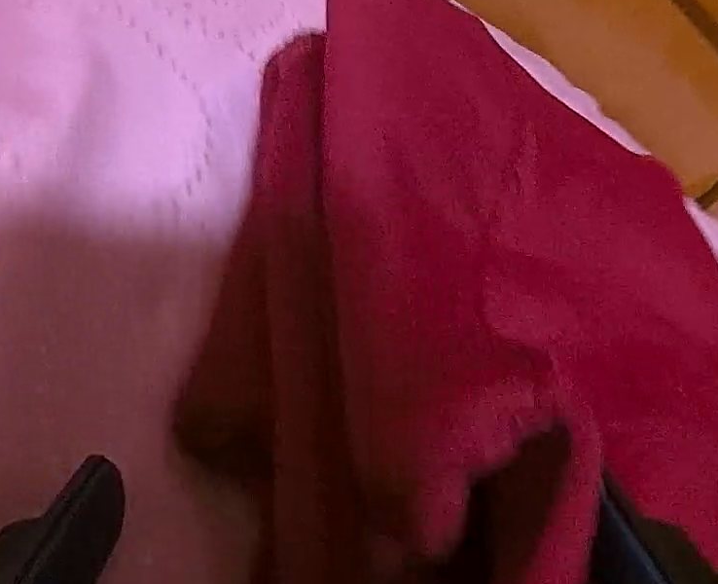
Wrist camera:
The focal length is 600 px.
Along the camera's viewing axis, the surface at (707,113) is 517 mm out.
From the viewpoint of this photo, the surface at (161,45) is 202 mm away.
The distance between the lens and the surface at (351,521) is 116 mm.
The surface at (294,514) and the surface at (287,481) are 7 mm apart.
